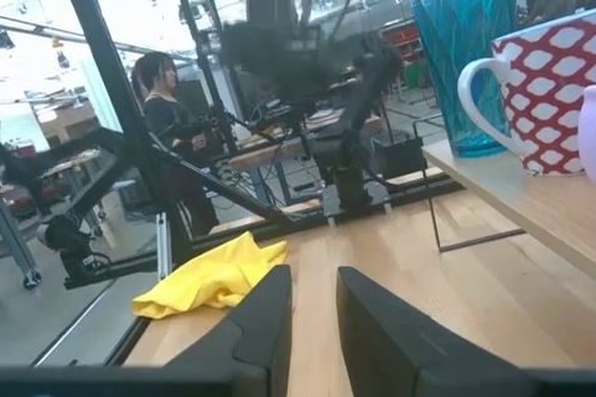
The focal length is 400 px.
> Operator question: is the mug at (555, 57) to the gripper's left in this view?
no
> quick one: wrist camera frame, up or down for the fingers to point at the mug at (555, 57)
up
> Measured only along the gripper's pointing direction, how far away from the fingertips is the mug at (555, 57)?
0.192 metres
